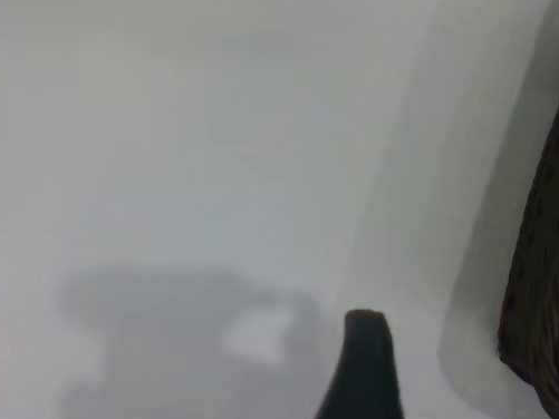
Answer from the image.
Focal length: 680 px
What is the distance between the camera and the spot at pixel x=514, y=239? Give it in mm.
424
From where this photo was taken, how far away is the spot at pixel x=21, y=411? Give it in mm.
377
Is the spot at pixel x=82, y=83 at less than 1000 mm from the camera? (Y/N)
Y
What depth does the camera see the spot at pixel x=501, y=128 at? Give it in mm.
436
Tell me the distance from the viewpoint to the spot at pixel x=482, y=407. Give it in mm.
403
How far is the spot at pixel x=257, y=8 from me, looking through this camera? Give it in mm.
434
Give me the depth of the spot at pixel x=230, y=94. Give it in mm.
422
